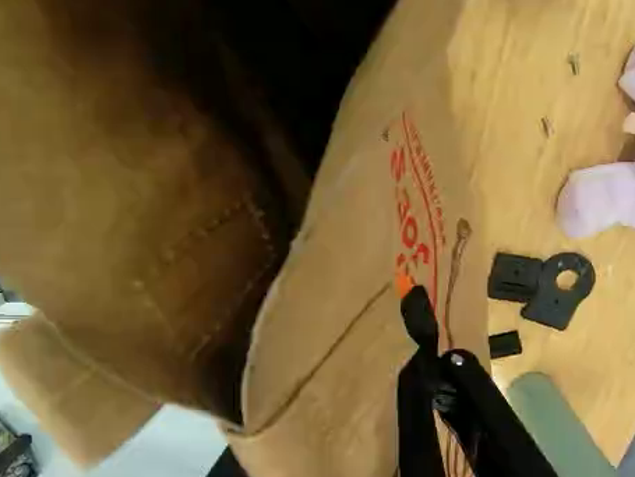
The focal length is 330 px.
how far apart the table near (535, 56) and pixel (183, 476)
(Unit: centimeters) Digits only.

220.8

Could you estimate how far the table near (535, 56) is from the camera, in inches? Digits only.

12.4

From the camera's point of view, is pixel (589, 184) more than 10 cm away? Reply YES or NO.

YES.

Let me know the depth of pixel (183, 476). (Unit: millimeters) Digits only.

1822

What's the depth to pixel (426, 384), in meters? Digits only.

0.115

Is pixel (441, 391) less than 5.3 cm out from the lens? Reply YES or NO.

NO.

